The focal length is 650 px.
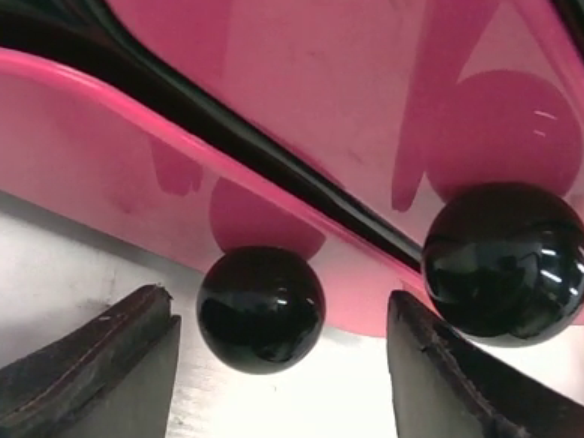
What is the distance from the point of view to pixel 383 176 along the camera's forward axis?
119 millimetres

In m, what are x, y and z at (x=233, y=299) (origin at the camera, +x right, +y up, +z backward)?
(-0.013, -0.018, -0.142)

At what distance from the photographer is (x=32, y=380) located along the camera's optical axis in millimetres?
89

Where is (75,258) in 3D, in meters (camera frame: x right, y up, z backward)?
(-0.052, -0.010, -0.157)

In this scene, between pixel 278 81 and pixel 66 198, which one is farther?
pixel 66 198

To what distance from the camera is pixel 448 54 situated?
8.7 centimetres

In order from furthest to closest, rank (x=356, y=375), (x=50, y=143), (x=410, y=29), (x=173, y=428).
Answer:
(x=356, y=375) > (x=173, y=428) > (x=50, y=143) > (x=410, y=29)

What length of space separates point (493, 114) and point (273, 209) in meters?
0.05

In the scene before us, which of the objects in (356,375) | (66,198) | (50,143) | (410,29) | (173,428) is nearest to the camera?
(410,29)

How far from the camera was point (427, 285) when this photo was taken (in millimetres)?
121

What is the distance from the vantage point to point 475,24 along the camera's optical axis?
0.268 ft

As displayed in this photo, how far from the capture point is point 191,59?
93 mm

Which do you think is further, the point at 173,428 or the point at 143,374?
the point at 173,428

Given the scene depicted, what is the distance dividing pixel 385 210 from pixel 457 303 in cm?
2.5

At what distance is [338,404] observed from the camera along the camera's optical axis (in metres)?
0.23

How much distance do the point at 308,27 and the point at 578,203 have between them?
67mm

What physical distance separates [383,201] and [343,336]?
0.12m

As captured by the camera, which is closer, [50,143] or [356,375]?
[50,143]

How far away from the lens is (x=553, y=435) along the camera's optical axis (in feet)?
0.22

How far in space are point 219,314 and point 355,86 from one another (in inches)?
2.68

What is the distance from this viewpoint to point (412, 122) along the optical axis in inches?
4.02

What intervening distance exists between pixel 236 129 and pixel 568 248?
6.0 centimetres

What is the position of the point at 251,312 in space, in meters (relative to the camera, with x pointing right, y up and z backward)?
(-0.009, -0.020, -0.141)
